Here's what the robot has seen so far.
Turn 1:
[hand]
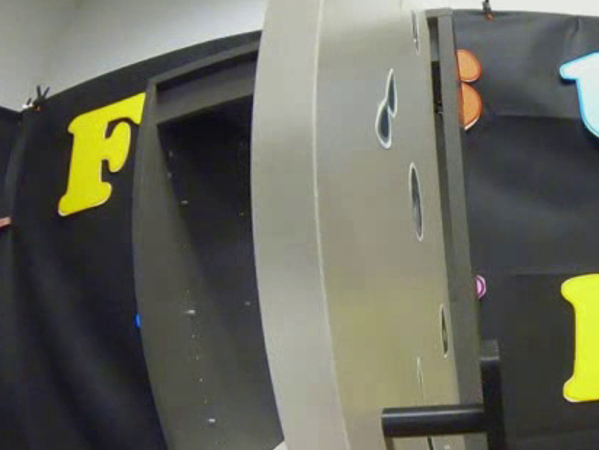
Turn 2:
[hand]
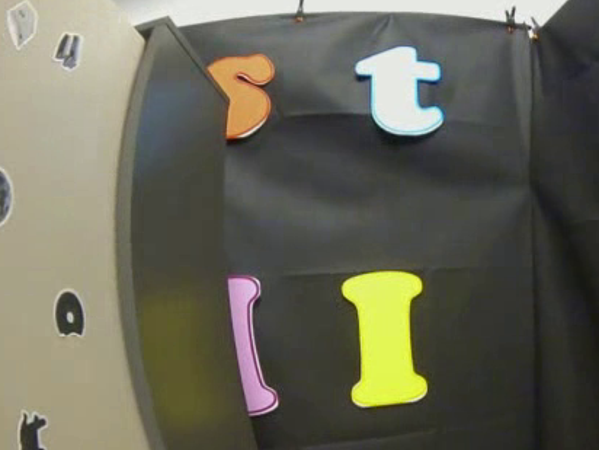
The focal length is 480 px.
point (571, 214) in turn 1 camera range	83.7 centimeters
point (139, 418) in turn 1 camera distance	85.2 centimeters
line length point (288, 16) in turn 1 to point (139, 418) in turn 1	95.0 centimeters
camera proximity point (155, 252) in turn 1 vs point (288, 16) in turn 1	point (288, 16) in turn 1
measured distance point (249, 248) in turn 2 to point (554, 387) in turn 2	72.1 centimeters
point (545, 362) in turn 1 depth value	80.5 centimeters
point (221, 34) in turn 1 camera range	112.0 centimeters
